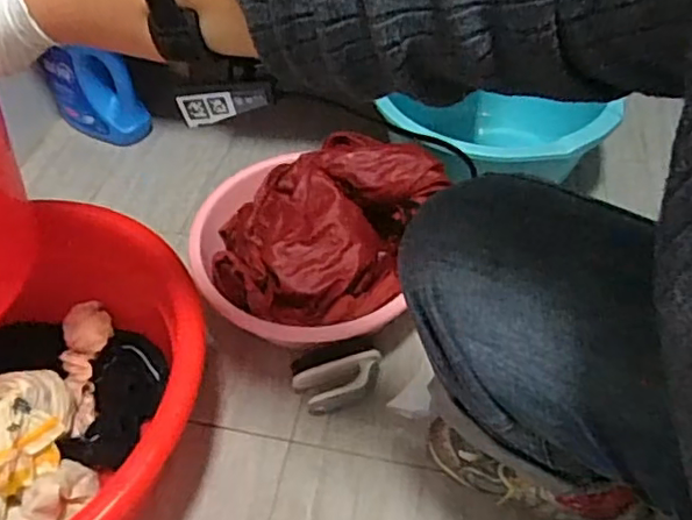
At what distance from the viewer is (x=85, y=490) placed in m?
0.719

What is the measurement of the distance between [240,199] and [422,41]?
2.099 feet

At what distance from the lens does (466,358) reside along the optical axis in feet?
1.515

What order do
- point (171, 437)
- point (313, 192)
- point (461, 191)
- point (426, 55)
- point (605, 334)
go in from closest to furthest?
point (426, 55)
point (605, 334)
point (461, 191)
point (171, 437)
point (313, 192)

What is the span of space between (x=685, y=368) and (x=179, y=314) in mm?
521

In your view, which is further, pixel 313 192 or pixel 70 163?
pixel 70 163

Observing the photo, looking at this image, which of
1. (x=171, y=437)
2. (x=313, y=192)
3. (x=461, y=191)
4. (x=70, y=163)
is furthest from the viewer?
(x=70, y=163)

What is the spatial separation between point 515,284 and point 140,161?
2.730ft

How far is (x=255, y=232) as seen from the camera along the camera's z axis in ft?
2.842

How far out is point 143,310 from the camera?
84.5cm

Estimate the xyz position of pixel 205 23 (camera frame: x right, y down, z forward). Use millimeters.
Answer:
(-79, -133, 367)

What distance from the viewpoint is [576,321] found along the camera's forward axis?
423 mm

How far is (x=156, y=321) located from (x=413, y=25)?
62.4 cm

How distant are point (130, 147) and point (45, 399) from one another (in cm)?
52.3

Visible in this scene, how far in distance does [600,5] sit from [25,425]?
2.241ft

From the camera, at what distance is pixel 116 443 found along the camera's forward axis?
75.2 centimetres

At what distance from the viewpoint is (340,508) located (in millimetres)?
735

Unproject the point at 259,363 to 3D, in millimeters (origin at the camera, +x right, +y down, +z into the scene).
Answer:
(-110, 131, 854)

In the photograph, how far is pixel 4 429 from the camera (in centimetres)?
69.4

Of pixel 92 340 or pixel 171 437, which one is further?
pixel 92 340

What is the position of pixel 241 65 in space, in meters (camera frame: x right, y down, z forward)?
(-0.063, -0.117, 0.396)

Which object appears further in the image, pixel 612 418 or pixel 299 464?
pixel 299 464

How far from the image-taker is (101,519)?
1.840 feet
